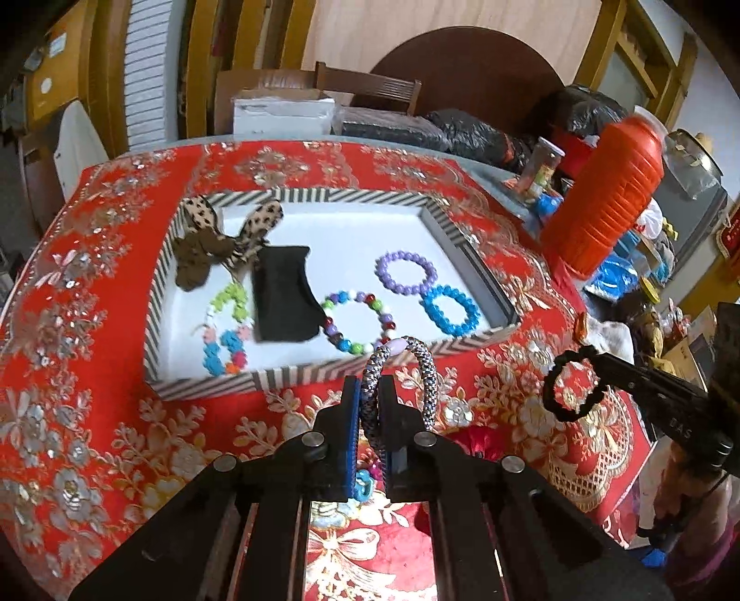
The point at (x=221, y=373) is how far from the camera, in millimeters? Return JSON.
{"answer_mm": 187}

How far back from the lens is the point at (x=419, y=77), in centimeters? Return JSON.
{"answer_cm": 86.6}

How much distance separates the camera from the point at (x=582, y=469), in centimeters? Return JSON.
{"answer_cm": 20.3}

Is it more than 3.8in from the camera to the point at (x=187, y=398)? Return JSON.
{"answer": true}

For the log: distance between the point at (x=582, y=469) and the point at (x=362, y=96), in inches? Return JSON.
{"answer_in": 51.5}

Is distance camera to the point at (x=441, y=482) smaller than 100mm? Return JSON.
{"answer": true}

